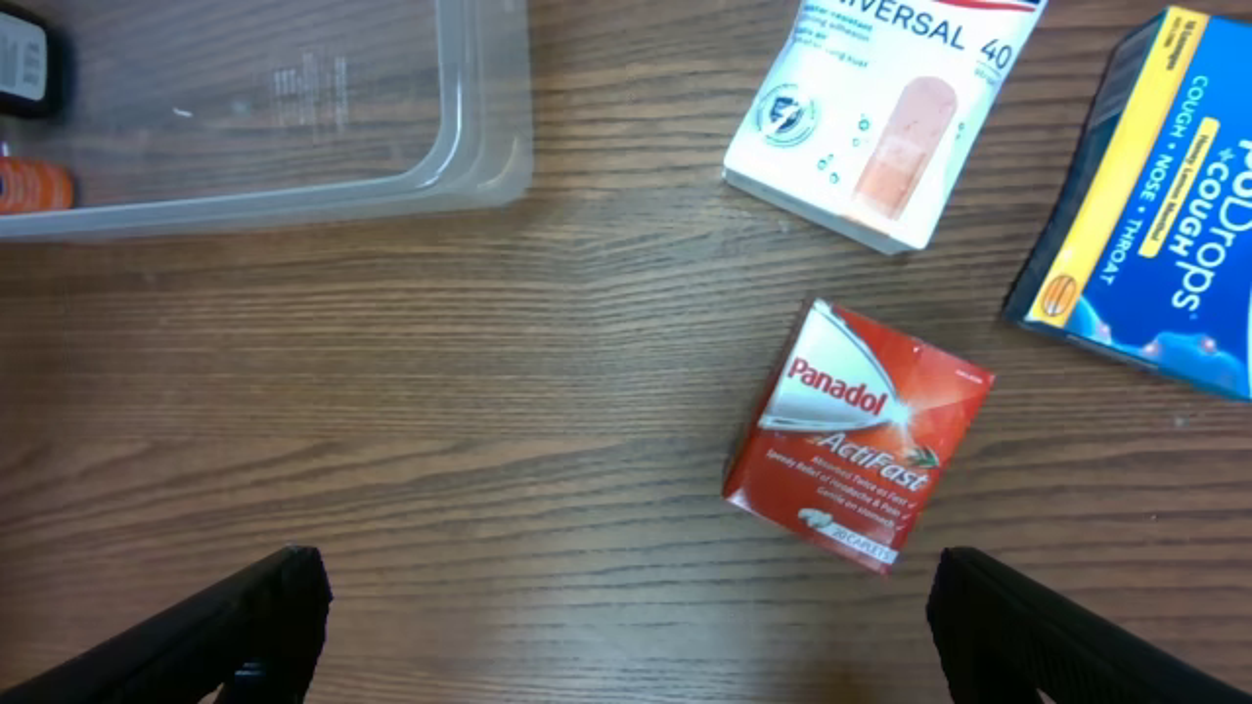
> Is the box near 867,411's width under 13 centimeters? Answer in JSON.
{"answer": true}
> Pick the nearer of the box near 867,411 and the orange bottle. Answer in JSON.
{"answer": "box"}
> What distance separates the container near 267,110 from the orange bottle near 36,184 in centimetres? Answer in JSON.
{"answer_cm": 12.3}
